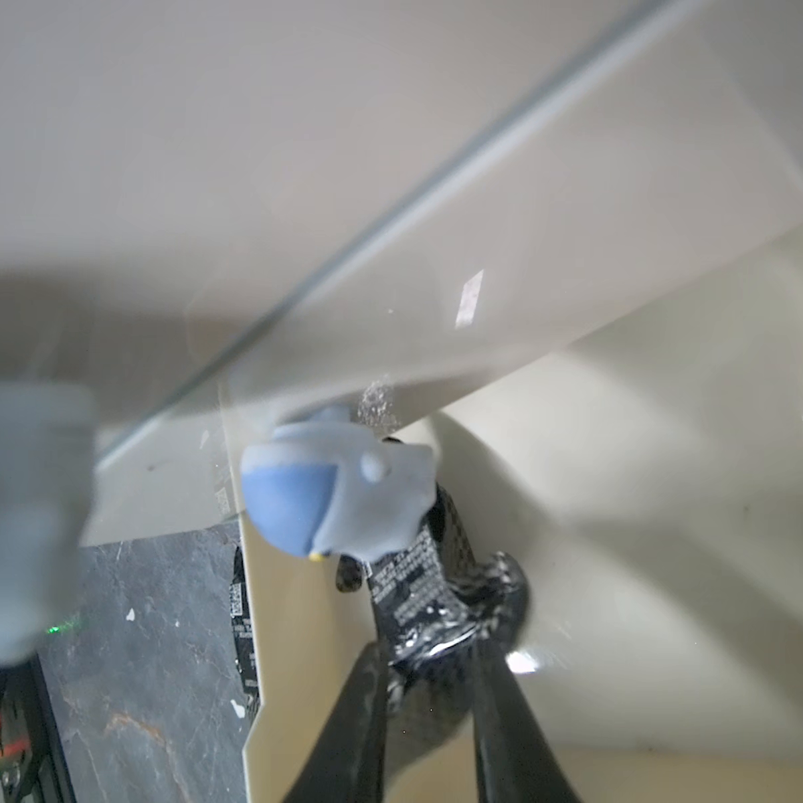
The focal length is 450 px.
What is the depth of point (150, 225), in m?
0.033
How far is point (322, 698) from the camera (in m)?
0.155
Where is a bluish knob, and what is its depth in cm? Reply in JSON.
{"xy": [322, 493], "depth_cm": 6.7}
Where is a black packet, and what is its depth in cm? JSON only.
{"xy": [418, 592], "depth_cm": 13.9}
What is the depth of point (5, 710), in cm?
35.9
